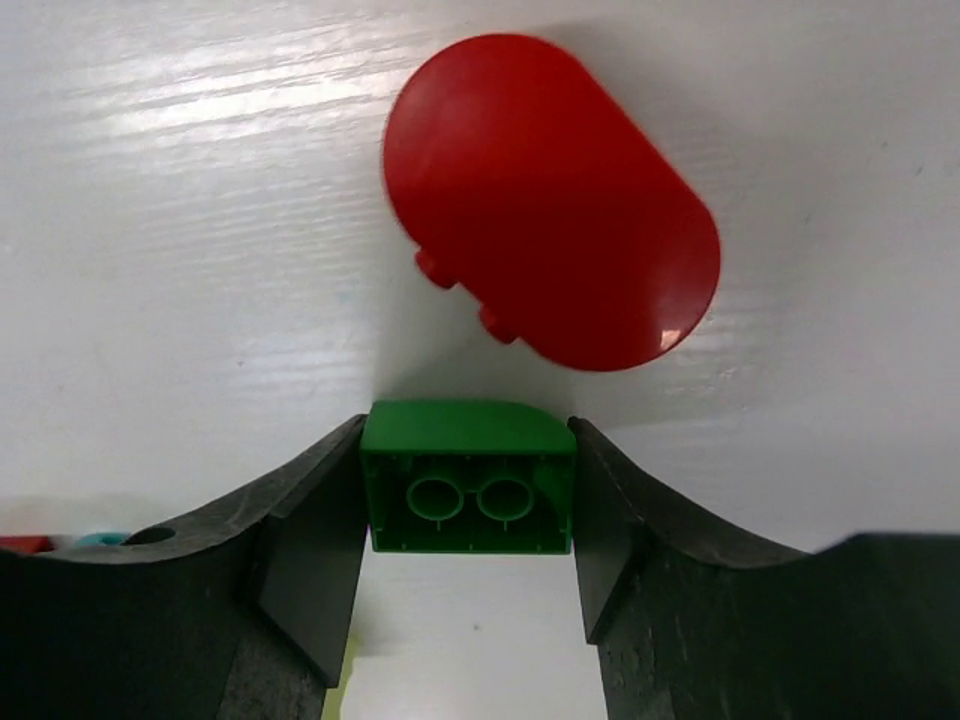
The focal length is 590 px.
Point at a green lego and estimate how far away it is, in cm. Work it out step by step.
Pixel: (465, 476)
Edges: (468, 401), (468, 552)
Apparent size = 552 - 401 = 151 px
True size ≈ 3.6 cm
Distance from the camera = focal length * true size / apparent size = 590 * 3.6 / 151 = 14.1 cm
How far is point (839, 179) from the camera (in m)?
0.122
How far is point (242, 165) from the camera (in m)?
0.125
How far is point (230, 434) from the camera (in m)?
0.158
